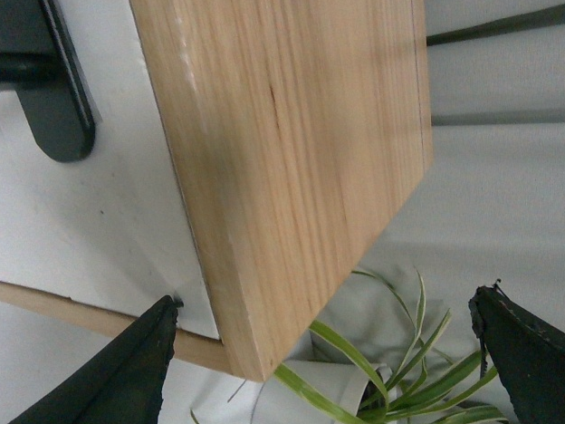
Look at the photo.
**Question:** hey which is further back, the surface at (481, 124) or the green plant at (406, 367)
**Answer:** The green plant at (406, 367).

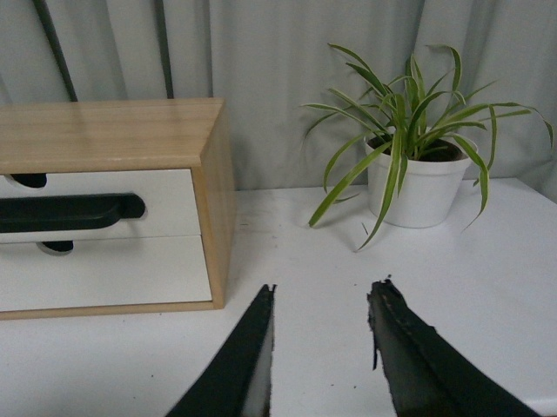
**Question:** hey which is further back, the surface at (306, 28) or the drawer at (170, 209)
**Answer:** The surface at (306, 28).

